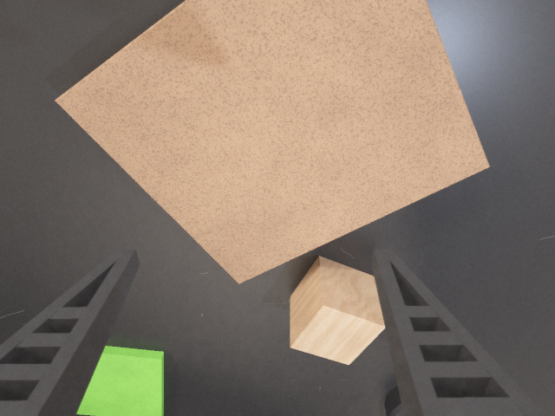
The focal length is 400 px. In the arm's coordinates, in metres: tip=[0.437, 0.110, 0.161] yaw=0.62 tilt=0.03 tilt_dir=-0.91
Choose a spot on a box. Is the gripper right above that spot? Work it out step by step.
Box: at (282, 120)
Going straight down, the gripper lands at: (272, 107)
Gap right in the image ≈ 0.005 m
Gap up in the image ≈ -0.007 m
Image right, in the arm's axes = (cos(yaw), sin(yaw)) = (cos(0.62), sin(0.62)) = (0.814, 0.581)
Image up, in the arm's axes = (-sin(yaw), cos(yaw)) = (-0.581, 0.814)
Move = gap right * image right + gap up * image up = 0.005 * (0.814, 0.581) + (-0.007) * (-0.581, 0.814) = (0.008, -0.003) m
Goal = tip + move = (0.437, 0.110) + (0.008, -0.003) = (0.445, 0.107) m
Length of the move = sqrt(0.008^2 + (-0.003)^2) = 0.009 m
Lined up (within 0.02 m)? 0.009 < 0.02, so yes
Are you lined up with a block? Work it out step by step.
Block: at (335, 312)
Going straight down, the gripper lands at: (272, 107)
Gap right in the image ≈ 0.037 m
Gap up in the image ≈ -0.122 m
Image right, in the arm's axes = (cos(yaw), sin(yaw)) = (cos(0.62), sin(0.62)) = (0.814, 0.581)
Image up, in the arm's axes = (-sin(yaw), cos(yaw)) = (-0.581, 0.814)
Move = gap right * image right + gap up * image up = 0.037 * (0.814, 0.581) + (-0.122) * (-0.581, 0.814) = (0.101, -0.078) m
Goal = tip + move = (0.437, 0.110) + (0.101, -0.078) = (0.538, 0.032) m
Length of the move = sqrt(0.101^2 + (-0.078)^2) = 0.128 m
Lined up (within 0.02 m)? 0.128 >= 0.02, so no
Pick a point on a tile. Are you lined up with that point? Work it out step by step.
Tile: at (126, 384)
Going straight down, the gripper lands at: (272, 107)
Gap right in the image ≈ -0.139 m
Gap up in the image ≈ -0.266 m
Image right, in the arm's axes = (cos(yaw), sin(yaw)) = (cos(0.62), sin(0.62)) = (0.814, 0.581)
Image up, in the arm's axes = (-sin(yaw), cos(yaw)) = (-0.581, 0.814)
Move = gap right * image right + gap up * image up = -0.139 * (0.814, 0.581) + (-0.266) * (-0.581, 0.814) = (0.041, -0.297) m
Goal = tip + move = (0.437, 0.110) + (0.041, -0.297) = (0.478, -0.187) m
Length of the move = sqrt(0.041^2 + (-0.297)^2) = 0.300 m
Lined up (within 0.02 m)? 0.300 >= 0.02, so no
